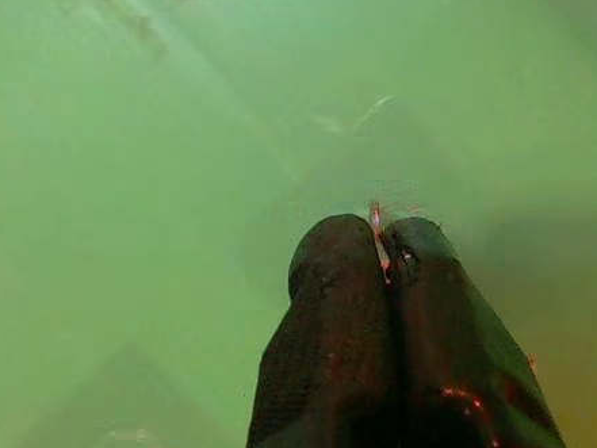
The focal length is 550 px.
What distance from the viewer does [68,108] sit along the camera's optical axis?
156 millimetres

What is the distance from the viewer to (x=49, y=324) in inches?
6.73

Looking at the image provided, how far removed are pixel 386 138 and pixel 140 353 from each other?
95mm

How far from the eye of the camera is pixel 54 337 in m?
0.17

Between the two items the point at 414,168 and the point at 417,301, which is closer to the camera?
the point at 417,301

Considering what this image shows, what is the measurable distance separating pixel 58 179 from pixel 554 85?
5.31 inches

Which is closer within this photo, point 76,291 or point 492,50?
point 492,50

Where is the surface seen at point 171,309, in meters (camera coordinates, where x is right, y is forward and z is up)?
(-0.036, 0.160, -0.024)

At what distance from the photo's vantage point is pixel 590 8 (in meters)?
0.12

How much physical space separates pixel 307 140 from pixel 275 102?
1.3 centimetres

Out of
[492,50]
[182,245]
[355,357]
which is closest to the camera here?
[355,357]

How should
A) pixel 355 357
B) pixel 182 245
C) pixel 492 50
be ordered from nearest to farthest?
1. pixel 355 357
2. pixel 492 50
3. pixel 182 245

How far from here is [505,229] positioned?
13.3 cm

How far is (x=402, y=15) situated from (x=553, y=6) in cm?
3.5

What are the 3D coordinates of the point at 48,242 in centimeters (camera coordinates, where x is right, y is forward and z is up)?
(-7.2, 16.5, -0.5)

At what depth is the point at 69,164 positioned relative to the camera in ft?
0.52

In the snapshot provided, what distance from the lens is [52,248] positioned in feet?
0.54

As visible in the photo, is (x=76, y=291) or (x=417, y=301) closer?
(x=417, y=301)

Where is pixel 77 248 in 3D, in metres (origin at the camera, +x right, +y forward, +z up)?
(-0.063, 0.163, -0.007)

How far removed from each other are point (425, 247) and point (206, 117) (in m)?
0.08

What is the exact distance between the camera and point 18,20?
154 mm

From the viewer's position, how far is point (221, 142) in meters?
0.15
